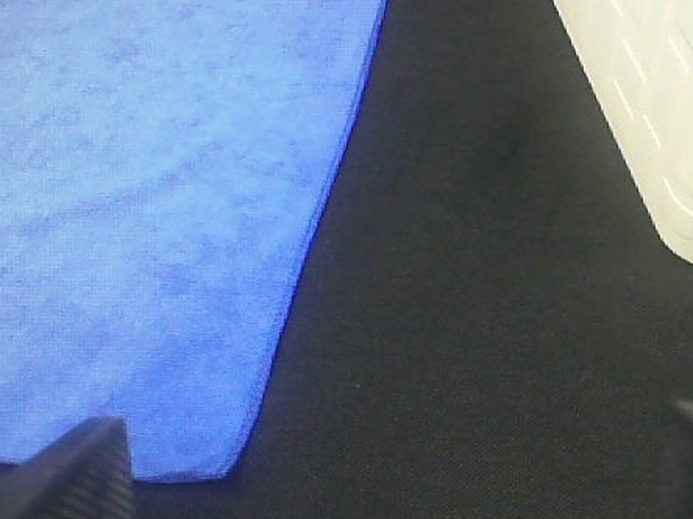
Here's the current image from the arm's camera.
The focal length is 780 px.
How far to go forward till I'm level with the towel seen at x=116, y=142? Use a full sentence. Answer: Along the gripper's pointing direction, the towel lies ahead of the fingertips by 15.7 inches.
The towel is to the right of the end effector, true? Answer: no
